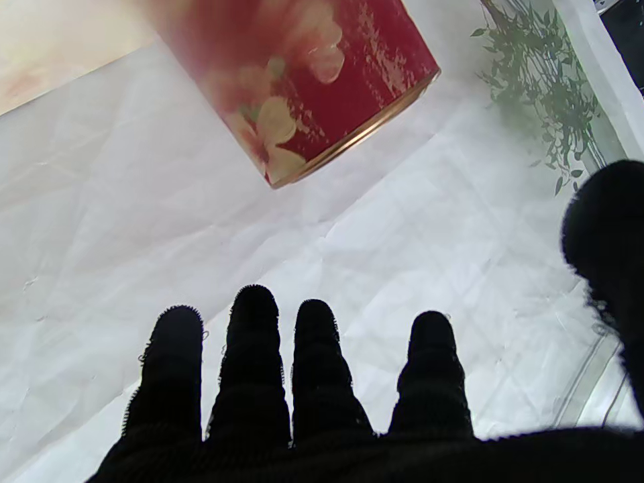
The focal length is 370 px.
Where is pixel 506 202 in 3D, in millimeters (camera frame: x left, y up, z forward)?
(-282, 59, 575)

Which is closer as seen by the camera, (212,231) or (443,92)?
(212,231)

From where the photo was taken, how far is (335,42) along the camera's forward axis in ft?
0.453

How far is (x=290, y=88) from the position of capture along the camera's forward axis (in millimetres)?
144

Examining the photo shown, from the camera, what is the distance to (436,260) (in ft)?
1.581

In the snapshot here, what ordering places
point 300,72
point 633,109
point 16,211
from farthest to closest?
point 633,109, point 16,211, point 300,72

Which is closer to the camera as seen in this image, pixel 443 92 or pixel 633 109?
pixel 443 92

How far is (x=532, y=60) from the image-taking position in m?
0.670

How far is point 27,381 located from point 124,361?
0.215ft

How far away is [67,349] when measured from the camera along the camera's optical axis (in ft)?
0.900

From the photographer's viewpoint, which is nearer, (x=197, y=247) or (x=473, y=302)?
(x=197, y=247)

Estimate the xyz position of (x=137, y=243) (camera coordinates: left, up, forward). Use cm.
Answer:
(16.1, -0.2, 31.1)

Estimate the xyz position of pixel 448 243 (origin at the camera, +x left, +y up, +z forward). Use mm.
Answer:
(-169, -3, 502)

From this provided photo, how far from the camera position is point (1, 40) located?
0.205m

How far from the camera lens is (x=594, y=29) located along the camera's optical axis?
2.349ft

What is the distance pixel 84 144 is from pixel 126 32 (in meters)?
0.100

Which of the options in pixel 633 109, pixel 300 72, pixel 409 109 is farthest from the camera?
pixel 633 109

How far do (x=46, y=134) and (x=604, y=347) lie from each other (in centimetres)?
82.3

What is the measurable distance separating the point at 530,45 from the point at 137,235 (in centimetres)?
74.1

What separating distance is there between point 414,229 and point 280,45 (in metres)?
0.357

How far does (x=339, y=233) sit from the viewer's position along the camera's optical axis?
403 mm

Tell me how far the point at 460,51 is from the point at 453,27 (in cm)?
4.5

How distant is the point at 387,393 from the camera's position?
15.52 inches
